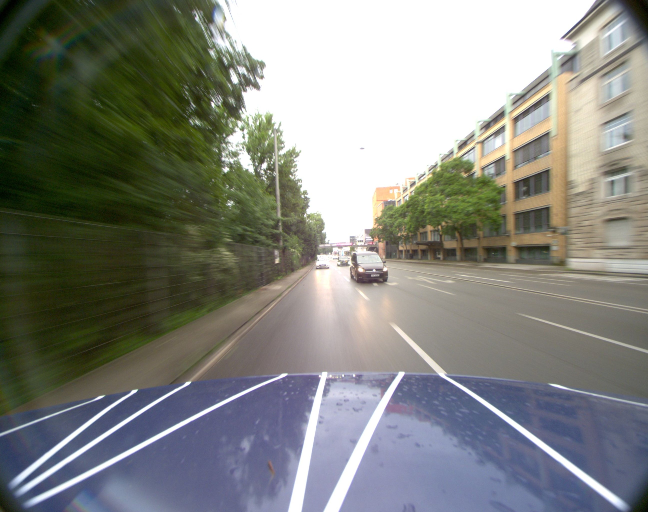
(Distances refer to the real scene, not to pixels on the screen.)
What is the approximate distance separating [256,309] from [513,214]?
35344 millimetres

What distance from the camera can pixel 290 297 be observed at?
9653mm

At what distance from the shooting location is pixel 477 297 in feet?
27.0

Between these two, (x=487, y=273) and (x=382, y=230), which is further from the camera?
(x=382, y=230)

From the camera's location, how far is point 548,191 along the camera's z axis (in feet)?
82.9

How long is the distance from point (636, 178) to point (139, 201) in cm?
2517

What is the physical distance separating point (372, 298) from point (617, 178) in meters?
20.3

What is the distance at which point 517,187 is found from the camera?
2927 centimetres

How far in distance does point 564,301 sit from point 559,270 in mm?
13882

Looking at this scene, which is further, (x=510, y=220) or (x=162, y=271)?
(x=510, y=220)

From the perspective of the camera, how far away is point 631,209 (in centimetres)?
1446

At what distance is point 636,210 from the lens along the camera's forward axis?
46.6 ft

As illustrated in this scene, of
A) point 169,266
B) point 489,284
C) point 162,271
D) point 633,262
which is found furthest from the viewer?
point 633,262

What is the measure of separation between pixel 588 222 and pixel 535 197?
37.0 feet

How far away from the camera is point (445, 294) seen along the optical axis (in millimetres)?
9048

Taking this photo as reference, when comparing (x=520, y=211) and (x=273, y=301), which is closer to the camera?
(x=273, y=301)

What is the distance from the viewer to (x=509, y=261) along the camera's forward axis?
30.2m

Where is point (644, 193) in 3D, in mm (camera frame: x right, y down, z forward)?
(19438, -3930, 13872)

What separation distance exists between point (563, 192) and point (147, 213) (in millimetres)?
33985

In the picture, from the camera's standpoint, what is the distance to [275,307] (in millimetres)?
7445

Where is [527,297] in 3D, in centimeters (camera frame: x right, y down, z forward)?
(696, 133, 783)

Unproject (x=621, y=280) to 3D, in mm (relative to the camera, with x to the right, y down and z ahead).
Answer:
(5253, 390, 4038)

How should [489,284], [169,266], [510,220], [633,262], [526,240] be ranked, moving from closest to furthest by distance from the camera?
[169,266]
[489,284]
[633,262]
[526,240]
[510,220]
